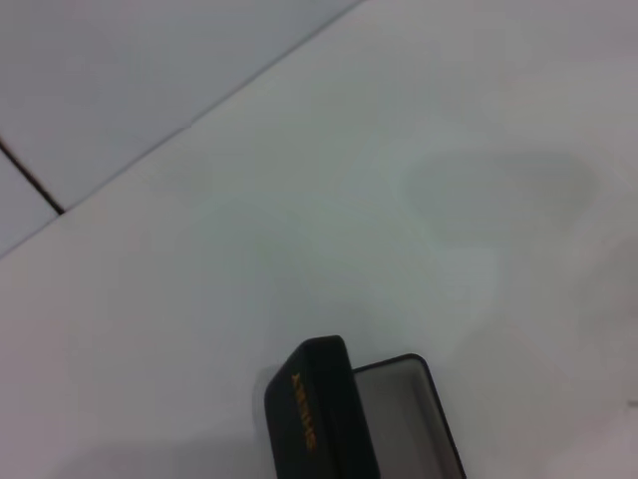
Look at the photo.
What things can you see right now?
Pale surface, dark part with orange lettering, black-edged grey panel
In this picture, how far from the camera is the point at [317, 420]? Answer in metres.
0.234 meters.
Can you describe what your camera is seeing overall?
I see a mostly empty, pale surface with soft shadows and faint reflections on it. A dark object with orange lettering and a grey panel with a black edge come in from the bottom of the view. A straight seam crosses the upper left, with a greyer area beyond it.
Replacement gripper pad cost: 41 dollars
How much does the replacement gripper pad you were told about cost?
41 dollars
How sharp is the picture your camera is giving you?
Slightly soft and hazy
